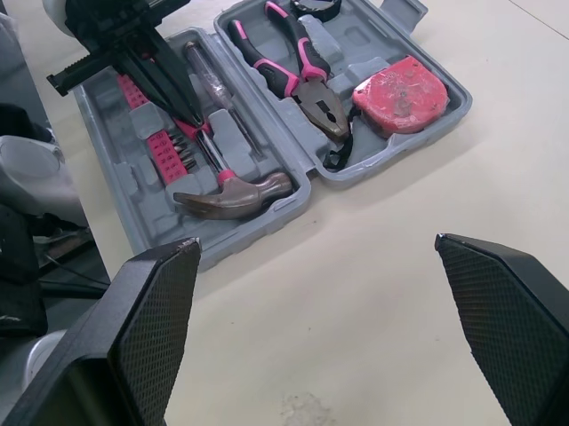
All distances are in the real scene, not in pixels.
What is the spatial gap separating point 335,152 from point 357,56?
95mm

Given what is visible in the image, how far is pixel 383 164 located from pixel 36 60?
34.2cm

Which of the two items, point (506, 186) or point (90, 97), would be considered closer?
point (506, 186)

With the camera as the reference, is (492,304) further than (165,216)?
No

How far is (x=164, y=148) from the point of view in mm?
253

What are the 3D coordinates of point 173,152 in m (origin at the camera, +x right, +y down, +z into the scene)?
(-0.082, -0.042, 0.250)

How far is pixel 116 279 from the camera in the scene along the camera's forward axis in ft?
0.23

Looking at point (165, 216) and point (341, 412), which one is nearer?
point (341, 412)

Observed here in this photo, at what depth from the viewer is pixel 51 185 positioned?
0.38 metres

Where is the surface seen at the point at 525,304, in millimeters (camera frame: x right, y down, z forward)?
(43, 17, 64)

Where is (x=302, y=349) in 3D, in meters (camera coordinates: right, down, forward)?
(0.008, 0.080, 0.201)

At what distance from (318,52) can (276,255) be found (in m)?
0.17

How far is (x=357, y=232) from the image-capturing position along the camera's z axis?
228 mm

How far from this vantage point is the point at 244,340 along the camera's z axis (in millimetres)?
206

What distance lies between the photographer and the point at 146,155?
253mm

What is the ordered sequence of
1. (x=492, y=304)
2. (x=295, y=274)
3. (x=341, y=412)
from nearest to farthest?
1. (x=492, y=304)
2. (x=341, y=412)
3. (x=295, y=274)

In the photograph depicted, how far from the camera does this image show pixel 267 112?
0.26m

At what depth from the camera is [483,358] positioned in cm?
8.0

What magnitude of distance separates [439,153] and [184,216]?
0.598 feet

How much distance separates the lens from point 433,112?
0.767ft

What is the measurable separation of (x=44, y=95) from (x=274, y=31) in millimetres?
214

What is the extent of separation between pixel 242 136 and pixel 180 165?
0.160 feet

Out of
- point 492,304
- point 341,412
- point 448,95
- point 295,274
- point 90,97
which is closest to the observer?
point 492,304
